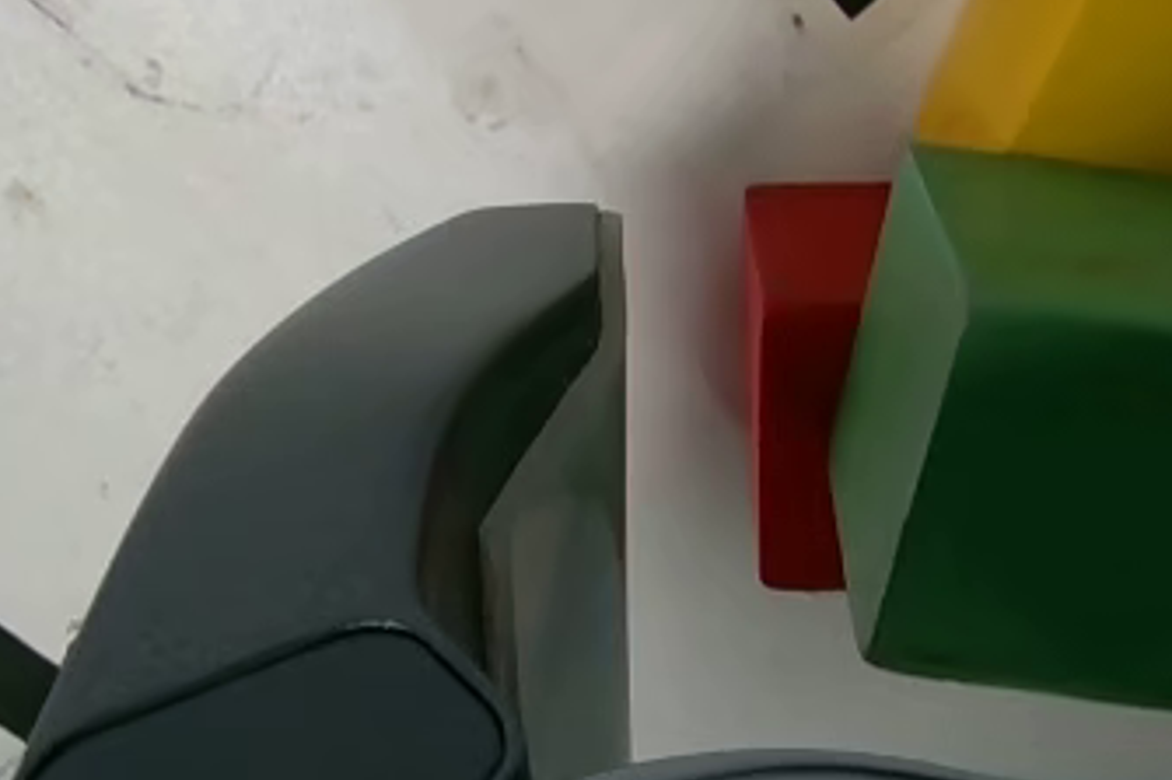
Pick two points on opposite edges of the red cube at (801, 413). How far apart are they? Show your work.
Real span: about 5.4 cm
Edges: (790, 590), (817, 185)
Apparent span = sqrt((817 - 790)^2 + (590 - 185)^2) = 406 px
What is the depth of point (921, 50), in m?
0.18
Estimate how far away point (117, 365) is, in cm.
21.0
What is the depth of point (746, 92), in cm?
18.5
